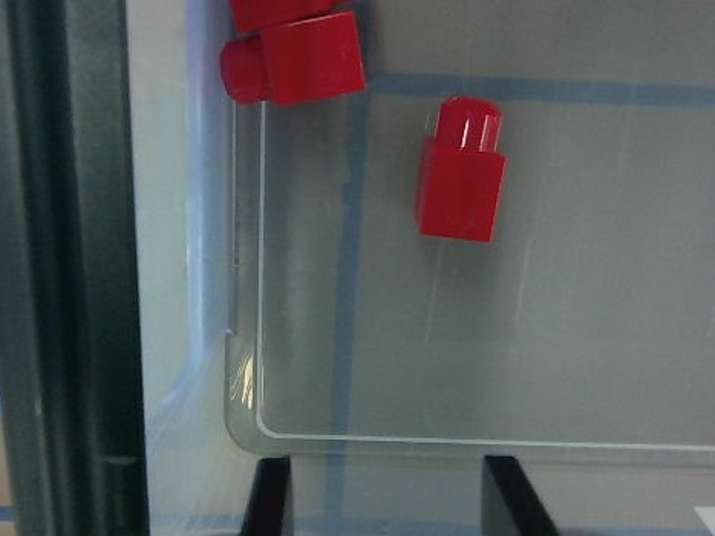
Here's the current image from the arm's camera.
Query: From the camera's point of view, which is nearer: the point at [404, 454] or the point at [0, 51]?
Result: point at [0, 51]
Query: Has the point at [697, 452] got more than 30in of space between it and the camera? (Y/N)
Result: N
Query: How far from the camera would you say the point at [486, 418] is, in inches?
Result: 14.1
Query: What's the range from the camera to the point at [476, 510], in inches?
Result: 14.8
Query: Depth of the point at [541, 322] from the viewer, in inches?
Result: 13.5
Query: What's the camera depth reading for the point at [555, 408], in inches?
Result: 14.0
